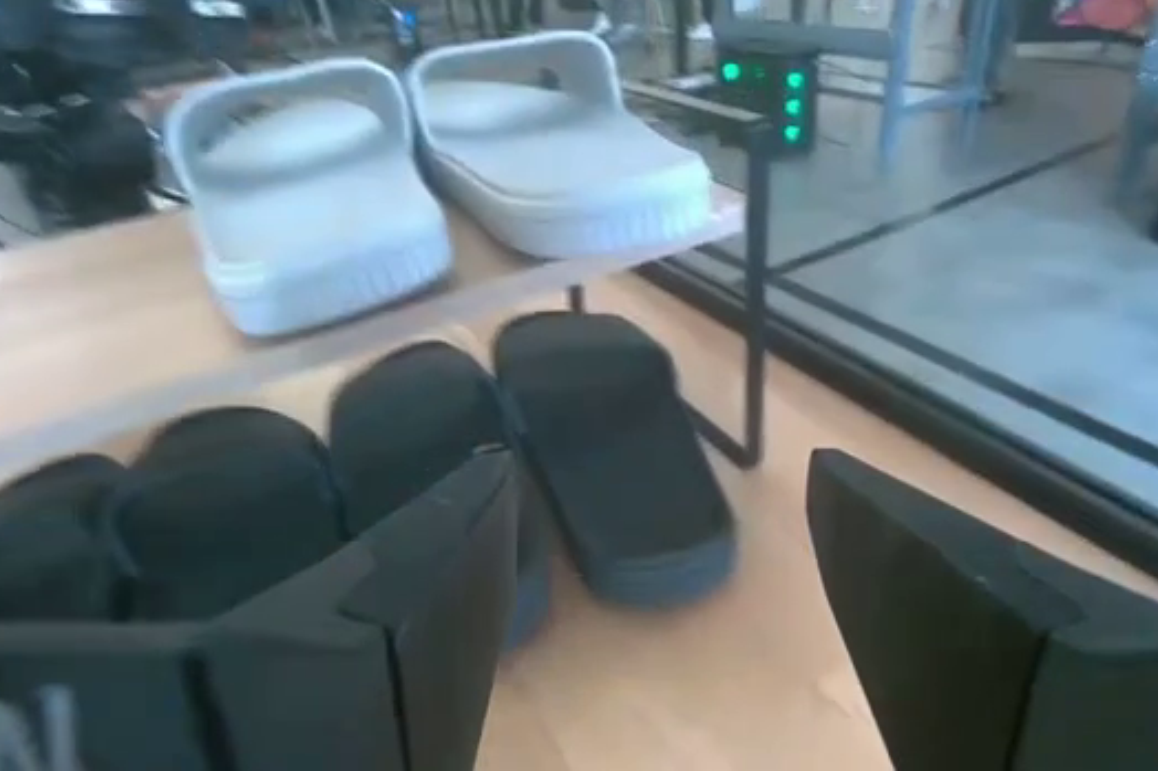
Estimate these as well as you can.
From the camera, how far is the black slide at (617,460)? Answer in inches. 13.6 inches
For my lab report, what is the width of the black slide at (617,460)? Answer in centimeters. 7.9 centimeters
